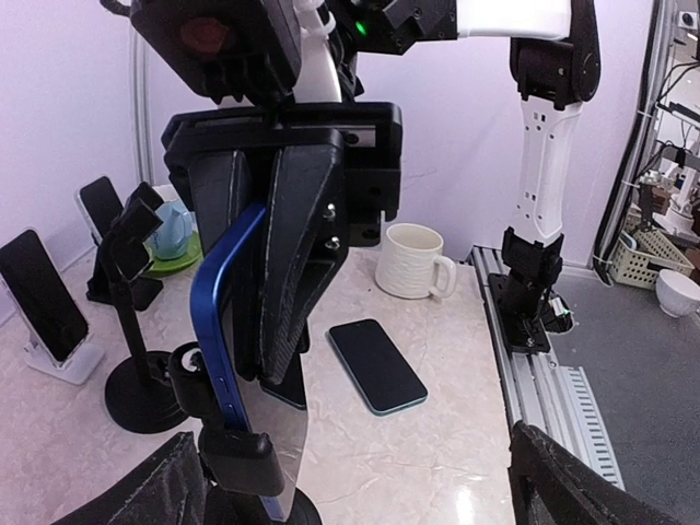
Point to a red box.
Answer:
no red box visible
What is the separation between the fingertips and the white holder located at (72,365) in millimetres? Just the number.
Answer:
449
